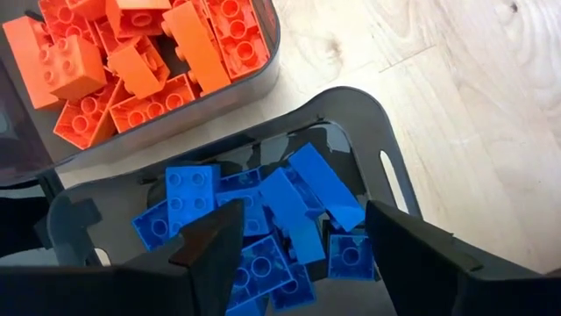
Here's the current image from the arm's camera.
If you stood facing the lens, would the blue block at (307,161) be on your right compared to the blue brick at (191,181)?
no
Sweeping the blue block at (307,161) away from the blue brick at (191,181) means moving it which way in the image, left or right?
right
